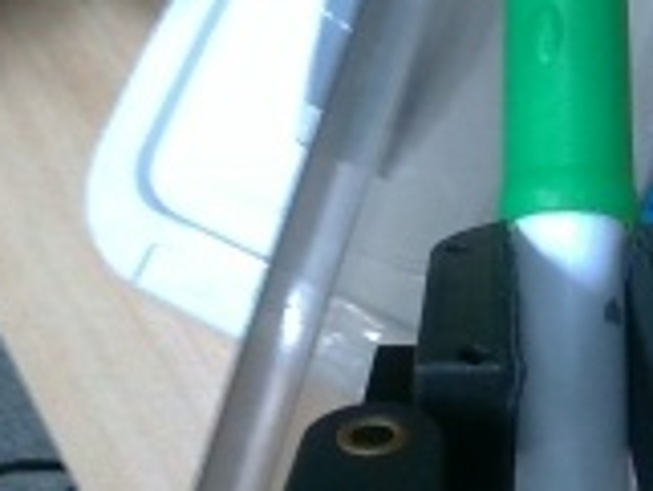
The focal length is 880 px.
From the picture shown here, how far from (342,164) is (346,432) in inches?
2.03

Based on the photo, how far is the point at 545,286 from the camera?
0.311 ft

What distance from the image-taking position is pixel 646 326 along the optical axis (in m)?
0.087

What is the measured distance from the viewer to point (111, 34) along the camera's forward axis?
1.085 ft

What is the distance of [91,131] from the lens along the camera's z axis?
0.322 meters

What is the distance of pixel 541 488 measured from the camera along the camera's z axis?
8.8 centimetres

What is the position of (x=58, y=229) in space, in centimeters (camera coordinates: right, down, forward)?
(-8.7, -0.5, 31.6)

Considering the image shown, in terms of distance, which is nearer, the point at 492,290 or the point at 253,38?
the point at 492,290

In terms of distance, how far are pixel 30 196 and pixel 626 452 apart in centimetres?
27.3

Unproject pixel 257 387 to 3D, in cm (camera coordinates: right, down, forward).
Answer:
(-0.8, 1.8, 11.7)

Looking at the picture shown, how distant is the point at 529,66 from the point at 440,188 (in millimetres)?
133

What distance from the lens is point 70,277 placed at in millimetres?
308

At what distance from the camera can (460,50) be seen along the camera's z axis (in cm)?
25.2

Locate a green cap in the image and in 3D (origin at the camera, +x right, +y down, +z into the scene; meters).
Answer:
[565,62], at (0.030, -0.023, 0.108)

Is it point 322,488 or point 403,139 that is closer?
point 322,488

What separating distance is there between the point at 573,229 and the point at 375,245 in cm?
15.4

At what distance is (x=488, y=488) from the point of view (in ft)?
0.255

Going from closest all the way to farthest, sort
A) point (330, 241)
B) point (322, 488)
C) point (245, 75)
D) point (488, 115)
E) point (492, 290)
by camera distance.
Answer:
point (322, 488) < point (492, 290) < point (330, 241) < point (488, 115) < point (245, 75)
